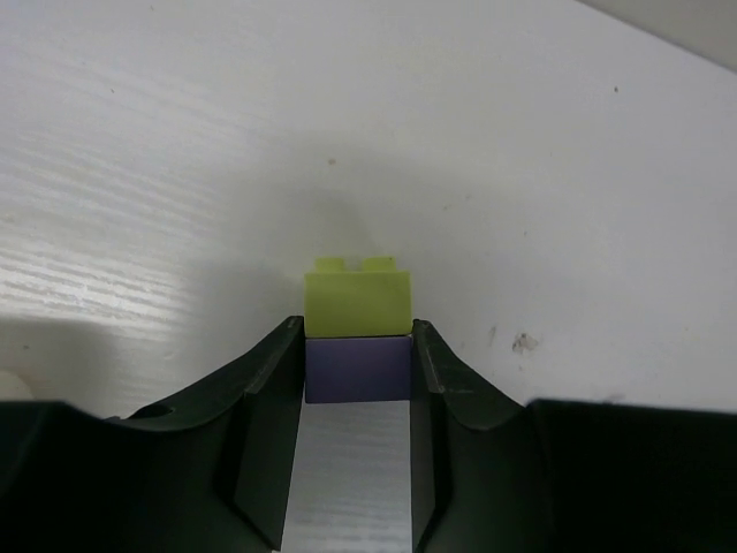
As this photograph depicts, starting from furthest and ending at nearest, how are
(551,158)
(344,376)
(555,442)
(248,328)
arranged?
1. (551,158)
2. (248,328)
3. (344,376)
4. (555,442)

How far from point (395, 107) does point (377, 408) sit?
0.11 m

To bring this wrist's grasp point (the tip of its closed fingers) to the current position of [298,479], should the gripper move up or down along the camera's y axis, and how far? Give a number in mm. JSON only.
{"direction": "down", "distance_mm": 54}

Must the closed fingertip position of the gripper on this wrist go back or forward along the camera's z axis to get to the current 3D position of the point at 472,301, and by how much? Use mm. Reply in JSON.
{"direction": "forward", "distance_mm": 27}

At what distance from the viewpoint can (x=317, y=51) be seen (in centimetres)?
15.9

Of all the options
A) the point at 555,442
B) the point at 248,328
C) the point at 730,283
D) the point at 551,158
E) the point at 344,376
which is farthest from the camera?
the point at 730,283

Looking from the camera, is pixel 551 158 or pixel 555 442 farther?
pixel 551 158

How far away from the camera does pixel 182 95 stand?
0.15 m

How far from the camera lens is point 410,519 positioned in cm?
17.2

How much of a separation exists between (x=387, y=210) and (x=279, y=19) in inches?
2.98

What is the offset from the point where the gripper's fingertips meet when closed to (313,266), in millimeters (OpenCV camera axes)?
(-13, -22, 11)

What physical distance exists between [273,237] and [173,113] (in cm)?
5.1

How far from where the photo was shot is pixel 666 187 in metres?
0.20

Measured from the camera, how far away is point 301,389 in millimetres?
136

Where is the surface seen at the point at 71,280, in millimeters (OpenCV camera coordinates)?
(-93, 0, 141)

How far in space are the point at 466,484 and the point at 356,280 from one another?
0.08m

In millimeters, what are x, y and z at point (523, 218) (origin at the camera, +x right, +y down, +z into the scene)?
(62, -25, 181)

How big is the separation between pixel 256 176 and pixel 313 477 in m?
0.11

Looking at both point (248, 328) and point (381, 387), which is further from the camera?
point (248, 328)

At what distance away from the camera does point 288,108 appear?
156 millimetres

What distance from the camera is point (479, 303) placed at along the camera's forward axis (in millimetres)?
177

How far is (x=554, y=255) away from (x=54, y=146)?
0.18m

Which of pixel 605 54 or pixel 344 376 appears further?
pixel 605 54

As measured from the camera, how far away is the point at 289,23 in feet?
0.51

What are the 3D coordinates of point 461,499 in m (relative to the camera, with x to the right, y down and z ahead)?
(0.012, 0.029, 0.059)

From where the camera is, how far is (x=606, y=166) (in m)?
0.19

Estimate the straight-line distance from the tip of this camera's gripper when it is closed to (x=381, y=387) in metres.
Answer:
0.02
